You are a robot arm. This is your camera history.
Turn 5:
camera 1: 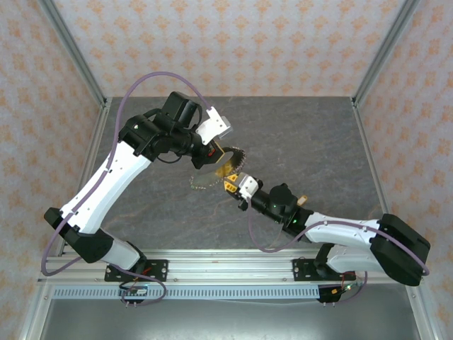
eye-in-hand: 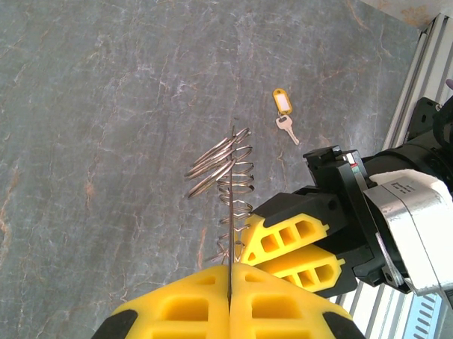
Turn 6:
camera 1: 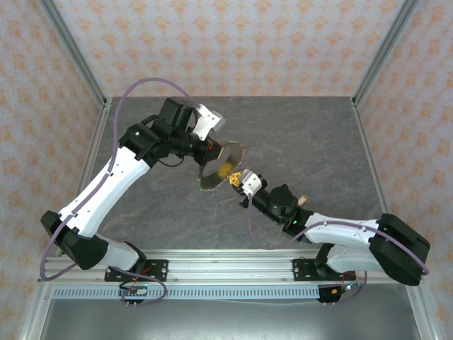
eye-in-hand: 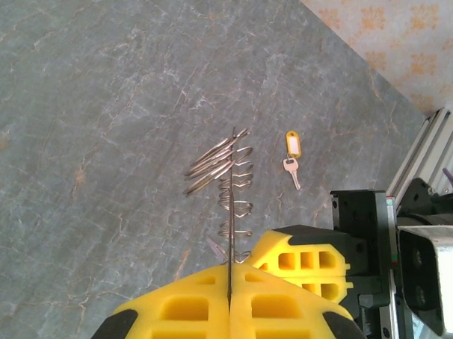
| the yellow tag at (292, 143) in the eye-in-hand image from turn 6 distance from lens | 48.6 cm. |
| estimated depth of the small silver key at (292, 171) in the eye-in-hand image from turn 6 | 46.9 cm. |
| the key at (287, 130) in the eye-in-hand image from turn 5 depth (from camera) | 46.8 cm. |
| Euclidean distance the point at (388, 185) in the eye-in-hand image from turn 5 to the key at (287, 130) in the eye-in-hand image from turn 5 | 31.0 cm. |
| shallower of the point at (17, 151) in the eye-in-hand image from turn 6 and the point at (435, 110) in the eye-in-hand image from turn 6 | The point at (17, 151) in the eye-in-hand image from turn 6. |
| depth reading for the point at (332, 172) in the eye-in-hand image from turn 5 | 18.3 cm. |
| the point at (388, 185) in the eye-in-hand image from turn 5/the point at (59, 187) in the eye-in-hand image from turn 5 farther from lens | The point at (59, 187) in the eye-in-hand image from turn 5. |
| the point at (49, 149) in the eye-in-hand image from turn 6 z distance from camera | 37.4 cm. |
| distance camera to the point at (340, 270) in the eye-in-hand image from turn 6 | 17.8 cm. |
